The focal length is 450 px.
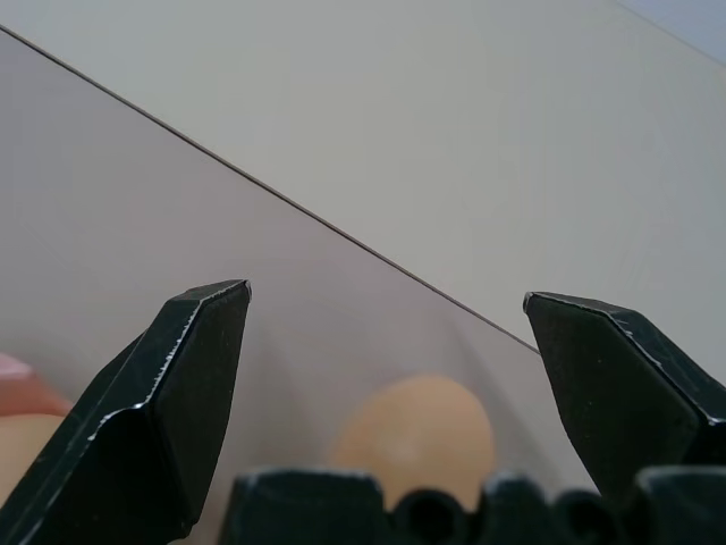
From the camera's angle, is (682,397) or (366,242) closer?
(682,397)

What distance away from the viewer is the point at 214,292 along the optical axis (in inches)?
3.22

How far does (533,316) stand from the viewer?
0.100 m

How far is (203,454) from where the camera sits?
0.069m

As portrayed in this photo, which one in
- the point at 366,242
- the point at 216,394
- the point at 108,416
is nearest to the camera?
the point at 108,416

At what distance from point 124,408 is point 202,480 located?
0.021m

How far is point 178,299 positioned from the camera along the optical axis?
0.075 meters

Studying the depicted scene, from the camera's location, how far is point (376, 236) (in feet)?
0.598

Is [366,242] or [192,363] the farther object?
[366,242]

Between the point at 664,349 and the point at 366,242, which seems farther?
the point at 366,242

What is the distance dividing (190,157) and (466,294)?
0.405ft

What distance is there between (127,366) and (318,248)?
4.47 inches

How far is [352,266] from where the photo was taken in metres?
0.171

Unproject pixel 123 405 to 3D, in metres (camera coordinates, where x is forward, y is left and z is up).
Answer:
(0.056, 0.029, -0.017)

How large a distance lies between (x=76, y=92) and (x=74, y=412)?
0.176 m

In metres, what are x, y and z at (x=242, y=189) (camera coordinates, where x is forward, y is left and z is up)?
(0.178, 0.046, 0.033)

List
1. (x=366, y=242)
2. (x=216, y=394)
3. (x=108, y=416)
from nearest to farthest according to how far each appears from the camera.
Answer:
(x=108, y=416), (x=216, y=394), (x=366, y=242)

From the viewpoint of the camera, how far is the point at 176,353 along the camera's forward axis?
0.063 metres

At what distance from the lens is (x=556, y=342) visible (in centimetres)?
8.9

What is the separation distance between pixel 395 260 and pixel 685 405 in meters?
0.126

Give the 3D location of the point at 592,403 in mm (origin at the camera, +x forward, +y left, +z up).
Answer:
(75, -40, -22)

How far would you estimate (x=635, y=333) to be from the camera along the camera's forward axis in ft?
0.224
